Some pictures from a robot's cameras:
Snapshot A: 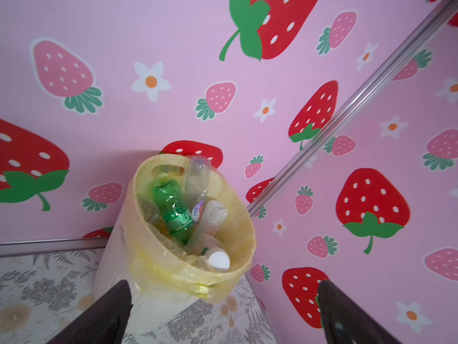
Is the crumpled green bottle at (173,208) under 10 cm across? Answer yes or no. Yes
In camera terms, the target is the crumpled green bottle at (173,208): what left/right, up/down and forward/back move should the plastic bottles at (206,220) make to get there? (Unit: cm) Left 6.9 cm, then up 2.9 cm, then back 2.4 cm
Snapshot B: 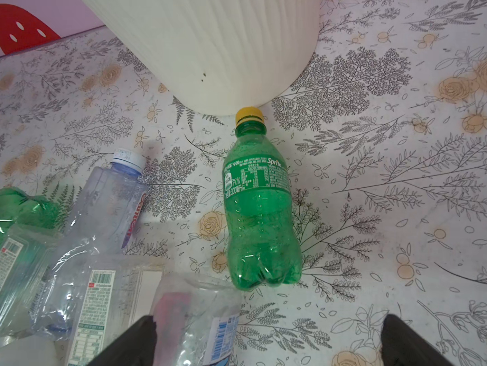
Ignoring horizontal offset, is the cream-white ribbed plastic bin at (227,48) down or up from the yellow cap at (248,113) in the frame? Up
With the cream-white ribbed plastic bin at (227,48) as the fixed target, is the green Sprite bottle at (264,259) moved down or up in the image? Up
